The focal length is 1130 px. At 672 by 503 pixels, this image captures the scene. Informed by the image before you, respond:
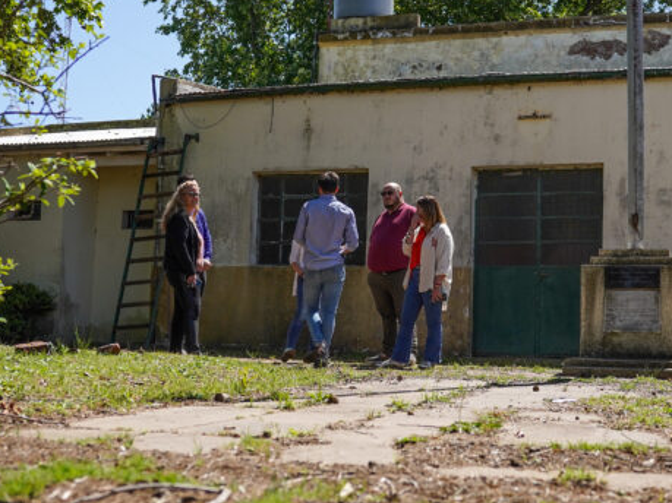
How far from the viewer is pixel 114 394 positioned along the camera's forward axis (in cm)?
714

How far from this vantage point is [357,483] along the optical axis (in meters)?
4.14

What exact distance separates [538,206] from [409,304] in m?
4.45

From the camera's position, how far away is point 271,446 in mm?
5037

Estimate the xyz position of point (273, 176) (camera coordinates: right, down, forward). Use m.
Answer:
(-0.90, -1.08, 16.26)

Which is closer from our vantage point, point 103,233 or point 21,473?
point 21,473

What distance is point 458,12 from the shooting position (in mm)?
32307

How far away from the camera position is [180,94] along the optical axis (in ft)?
56.1

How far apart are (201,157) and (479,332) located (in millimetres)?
4920

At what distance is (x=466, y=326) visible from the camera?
581 inches

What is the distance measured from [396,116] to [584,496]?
11.8 meters

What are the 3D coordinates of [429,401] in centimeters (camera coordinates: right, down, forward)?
(63, 100, 756)

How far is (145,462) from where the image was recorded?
444 cm

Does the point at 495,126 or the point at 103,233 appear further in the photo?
the point at 103,233

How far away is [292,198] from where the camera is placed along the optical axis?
52.8 feet

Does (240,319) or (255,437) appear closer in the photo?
(255,437)

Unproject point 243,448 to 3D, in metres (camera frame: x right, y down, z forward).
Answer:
(-0.40, 0.85, 4.93)

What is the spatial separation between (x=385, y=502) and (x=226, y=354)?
9.86m

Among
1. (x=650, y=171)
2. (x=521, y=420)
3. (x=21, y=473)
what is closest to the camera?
(x=21, y=473)

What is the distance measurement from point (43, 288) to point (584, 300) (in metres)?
10.4

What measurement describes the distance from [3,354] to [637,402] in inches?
229

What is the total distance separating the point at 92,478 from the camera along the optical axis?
407cm

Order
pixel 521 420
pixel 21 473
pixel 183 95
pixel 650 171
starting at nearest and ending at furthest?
pixel 21 473, pixel 521 420, pixel 650 171, pixel 183 95
